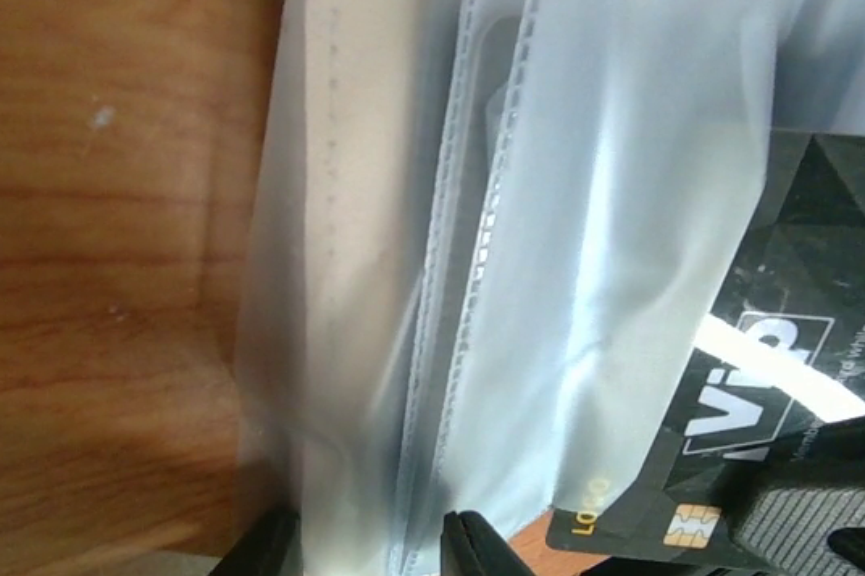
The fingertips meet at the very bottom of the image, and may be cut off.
**Question:** how much to nudge the hand left or right for the black credit card located at column 801, row 292
Answer in inches.
**Answer:** 2.6 to the right

**Question:** Robot, how far forward along the gripper's axis is the black credit card located at column 801, row 292 from your fingertips (inches)?
**Answer:** 0.7

**Question:** The black credit card located at column 801, row 292: does the gripper go up or down in its camera picture to point straight at it?
**Answer:** up

